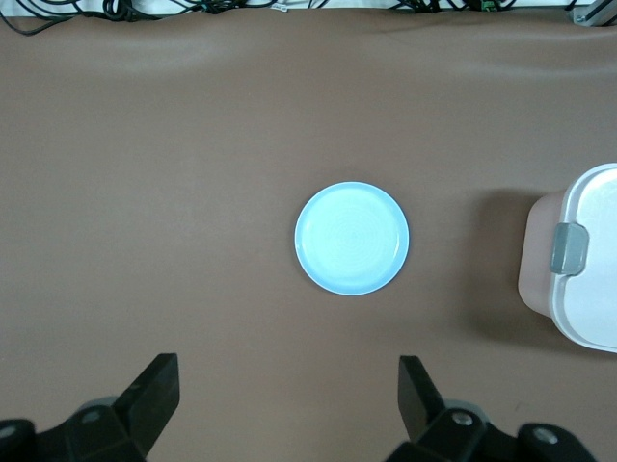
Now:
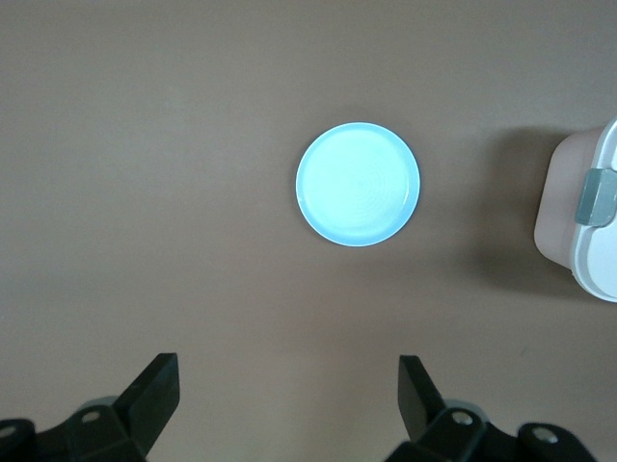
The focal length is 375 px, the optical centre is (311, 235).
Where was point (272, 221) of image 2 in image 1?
[271, 270]
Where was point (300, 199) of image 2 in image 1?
[298, 250]
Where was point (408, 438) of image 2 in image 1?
on the gripper
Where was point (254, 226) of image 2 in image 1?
[254, 274]
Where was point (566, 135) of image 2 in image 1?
[539, 196]
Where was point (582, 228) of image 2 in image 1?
[557, 277]
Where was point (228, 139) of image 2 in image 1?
[235, 194]
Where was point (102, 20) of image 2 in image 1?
[132, 92]
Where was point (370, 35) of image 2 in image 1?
[363, 108]
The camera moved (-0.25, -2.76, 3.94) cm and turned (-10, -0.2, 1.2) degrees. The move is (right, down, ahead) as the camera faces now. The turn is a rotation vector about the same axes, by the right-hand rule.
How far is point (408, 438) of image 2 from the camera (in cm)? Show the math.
Same point in image 1: it moves with the camera, so can't triangulate
Depth ≈ 64.9 cm
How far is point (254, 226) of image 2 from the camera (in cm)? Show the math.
Same point in image 1: (254, 274)
Lens distortion: small
Corrected for the turn = (254, 274) rotated by (10, 0.2, -1.2) degrees = (256, 210)
Parallax in y = 210 - 226 = -16 px
Pixels from centre = 210 - 235 = -25 px
Depth = (focal length · move down - pixels from centre · move ahead) / parallax = (375 · (-2.76) - (-25) · 3.94) / (-16) = (-1035 - (-98.5)) / (-16) = -936.5 / (-16) = 58.5 cm
